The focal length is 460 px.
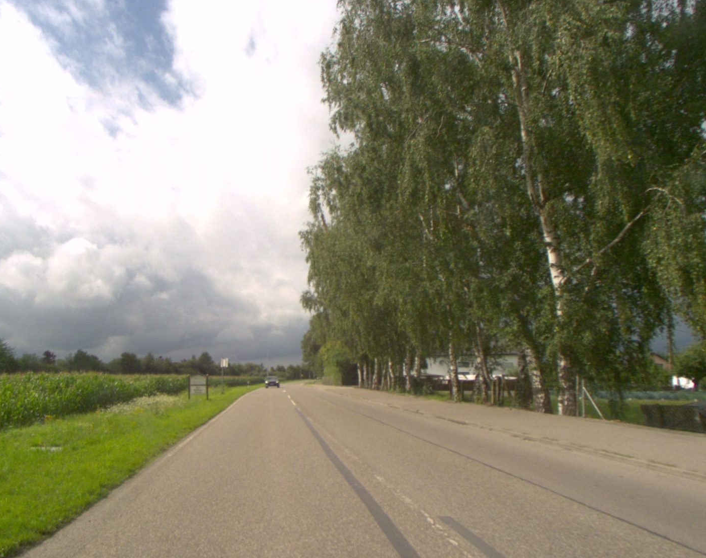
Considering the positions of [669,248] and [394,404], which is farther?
[394,404]

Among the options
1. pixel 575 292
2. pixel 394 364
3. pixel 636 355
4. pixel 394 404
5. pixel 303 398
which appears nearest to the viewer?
pixel 575 292

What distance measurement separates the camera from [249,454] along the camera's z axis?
8688 millimetres

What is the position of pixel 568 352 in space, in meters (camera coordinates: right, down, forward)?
(5.73, 2.18, 14.00)

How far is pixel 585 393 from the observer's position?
1304cm

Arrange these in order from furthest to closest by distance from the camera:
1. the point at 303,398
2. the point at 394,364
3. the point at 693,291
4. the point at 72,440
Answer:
1. the point at 394,364
2. the point at 303,398
3. the point at 693,291
4. the point at 72,440

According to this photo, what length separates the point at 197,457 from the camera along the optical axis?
8.38 meters

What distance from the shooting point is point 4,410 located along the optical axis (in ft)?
40.7

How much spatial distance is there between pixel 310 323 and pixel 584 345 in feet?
94.4

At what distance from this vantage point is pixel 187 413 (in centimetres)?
1795

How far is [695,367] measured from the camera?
57945mm

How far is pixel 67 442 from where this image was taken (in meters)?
9.24

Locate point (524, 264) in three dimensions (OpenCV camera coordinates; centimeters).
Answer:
(472, -23, 1501)

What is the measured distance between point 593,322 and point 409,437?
5.68 metres

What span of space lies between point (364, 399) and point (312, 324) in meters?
15.1

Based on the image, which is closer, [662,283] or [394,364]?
[662,283]

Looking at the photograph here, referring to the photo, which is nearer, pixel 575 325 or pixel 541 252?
pixel 575 325

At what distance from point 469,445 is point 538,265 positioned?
7.03 meters

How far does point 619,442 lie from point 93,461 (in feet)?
34.1

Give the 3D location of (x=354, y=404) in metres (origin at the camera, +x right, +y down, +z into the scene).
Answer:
(-0.03, 6.28, 22.79)

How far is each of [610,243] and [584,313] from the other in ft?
6.31

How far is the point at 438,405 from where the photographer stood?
2008cm

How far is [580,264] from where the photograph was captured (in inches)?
515
